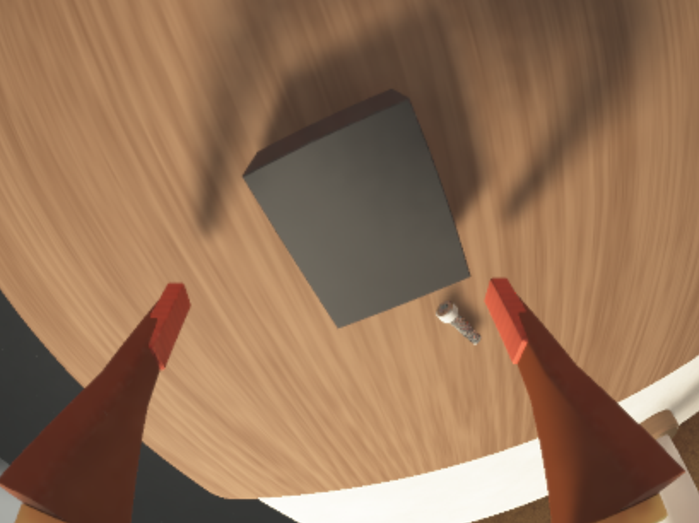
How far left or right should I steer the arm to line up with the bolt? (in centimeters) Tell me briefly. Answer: 4.2 centimeters to the right, approximately.
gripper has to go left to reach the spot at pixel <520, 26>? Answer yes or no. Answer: no
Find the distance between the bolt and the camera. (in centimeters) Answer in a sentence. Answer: It's 12.9 centimeters away.
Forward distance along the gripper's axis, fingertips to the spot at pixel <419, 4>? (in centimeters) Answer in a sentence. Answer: That'd be 2.2 centimeters.
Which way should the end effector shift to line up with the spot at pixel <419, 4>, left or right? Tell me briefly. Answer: From what I can see, right.
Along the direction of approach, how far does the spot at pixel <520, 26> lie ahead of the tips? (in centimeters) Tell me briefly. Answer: Approx. 2.2 centimeters.
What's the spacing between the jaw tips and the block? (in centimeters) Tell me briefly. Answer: 3.1 centimeters from the fingertips.
